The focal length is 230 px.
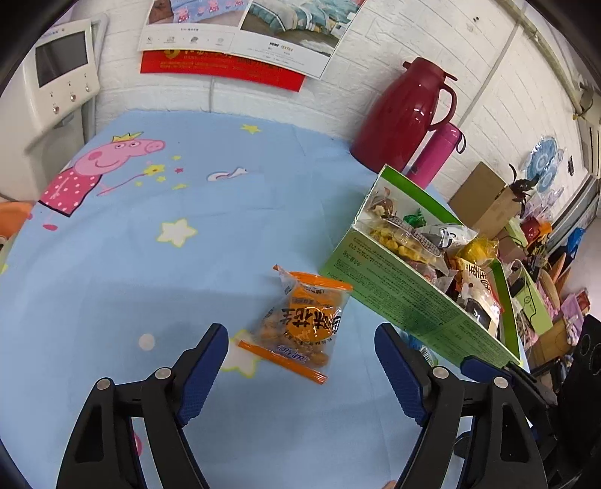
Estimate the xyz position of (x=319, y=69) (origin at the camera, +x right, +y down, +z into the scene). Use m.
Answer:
(0.037, -0.401, 0.349)

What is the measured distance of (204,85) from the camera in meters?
0.348

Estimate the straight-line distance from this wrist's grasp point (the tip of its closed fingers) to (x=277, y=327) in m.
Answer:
0.031

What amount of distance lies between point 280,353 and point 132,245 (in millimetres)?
166

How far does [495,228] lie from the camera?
0.689 m

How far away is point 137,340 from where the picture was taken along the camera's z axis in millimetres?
132

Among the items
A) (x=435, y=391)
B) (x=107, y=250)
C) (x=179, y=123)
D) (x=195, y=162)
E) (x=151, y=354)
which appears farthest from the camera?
(x=179, y=123)

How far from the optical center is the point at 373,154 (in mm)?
446

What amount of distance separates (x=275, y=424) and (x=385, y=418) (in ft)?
0.322

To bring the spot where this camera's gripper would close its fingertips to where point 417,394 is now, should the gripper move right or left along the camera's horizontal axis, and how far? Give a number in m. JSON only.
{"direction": "right", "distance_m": 0.041}

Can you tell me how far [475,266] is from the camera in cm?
25.0

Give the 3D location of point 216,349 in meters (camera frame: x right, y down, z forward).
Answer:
(-0.040, 0.040, 0.098)

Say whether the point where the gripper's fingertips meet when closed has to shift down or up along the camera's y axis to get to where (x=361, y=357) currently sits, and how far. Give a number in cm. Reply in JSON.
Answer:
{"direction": "down", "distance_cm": 4.8}

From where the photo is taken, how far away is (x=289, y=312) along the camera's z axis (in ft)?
0.520

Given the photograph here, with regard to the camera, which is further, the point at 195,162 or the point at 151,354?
the point at 195,162

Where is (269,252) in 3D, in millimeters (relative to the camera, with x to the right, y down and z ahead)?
(-31, -12, 226)

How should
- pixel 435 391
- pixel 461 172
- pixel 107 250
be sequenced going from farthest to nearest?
1. pixel 461 172
2. pixel 107 250
3. pixel 435 391

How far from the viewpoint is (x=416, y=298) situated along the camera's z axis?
0.625ft

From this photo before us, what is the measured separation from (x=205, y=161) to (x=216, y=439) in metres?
0.323

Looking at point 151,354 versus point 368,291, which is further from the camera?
point 368,291

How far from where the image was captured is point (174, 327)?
0.151 m

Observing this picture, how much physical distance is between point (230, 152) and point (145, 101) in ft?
0.984

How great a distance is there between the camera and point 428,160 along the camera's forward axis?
0.457m

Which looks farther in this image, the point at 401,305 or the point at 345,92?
the point at 345,92

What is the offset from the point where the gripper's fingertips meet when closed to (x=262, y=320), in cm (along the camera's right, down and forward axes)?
(-2.8, 0.7, 3.6)

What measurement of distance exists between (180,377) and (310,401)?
117mm

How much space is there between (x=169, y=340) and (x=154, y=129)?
379 millimetres
